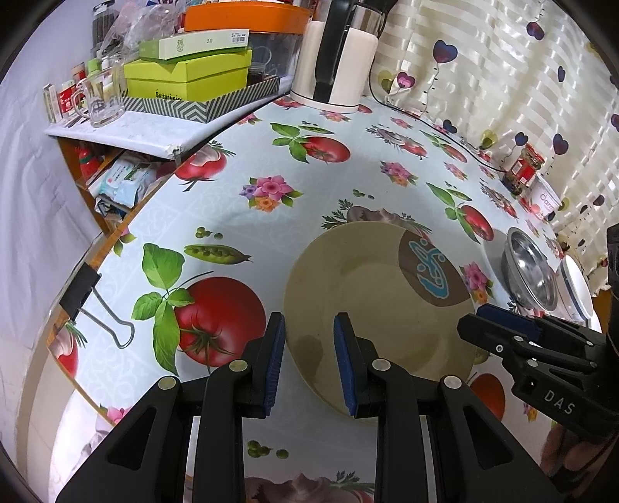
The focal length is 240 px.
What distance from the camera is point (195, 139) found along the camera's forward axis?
0.278 metres

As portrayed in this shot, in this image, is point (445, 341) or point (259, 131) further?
point (259, 131)

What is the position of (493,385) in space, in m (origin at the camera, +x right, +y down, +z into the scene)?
(0.178, 0.121, 0.153)

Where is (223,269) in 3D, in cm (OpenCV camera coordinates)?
(-6.5, 0.7, 17.6)

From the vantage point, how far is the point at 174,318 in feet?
0.484

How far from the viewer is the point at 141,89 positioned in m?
0.296

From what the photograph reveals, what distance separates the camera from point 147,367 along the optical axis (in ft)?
0.407

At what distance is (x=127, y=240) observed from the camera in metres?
0.170

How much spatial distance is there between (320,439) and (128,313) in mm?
163

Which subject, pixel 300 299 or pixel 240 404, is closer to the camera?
pixel 240 404

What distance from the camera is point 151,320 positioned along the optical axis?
14.2 centimetres

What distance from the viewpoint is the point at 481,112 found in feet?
1.326

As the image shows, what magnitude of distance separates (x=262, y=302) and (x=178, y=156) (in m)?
0.246

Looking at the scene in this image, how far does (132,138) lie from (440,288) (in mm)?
440

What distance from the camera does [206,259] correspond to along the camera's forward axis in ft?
0.582

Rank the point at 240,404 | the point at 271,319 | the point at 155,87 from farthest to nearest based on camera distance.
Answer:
1. the point at 155,87
2. the point at 271,319
3. the point at 240,404

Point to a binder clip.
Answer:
(85,294)

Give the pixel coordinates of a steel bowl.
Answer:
(530, 271)

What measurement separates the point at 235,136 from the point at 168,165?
1.347ft

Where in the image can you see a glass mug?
(103,101)
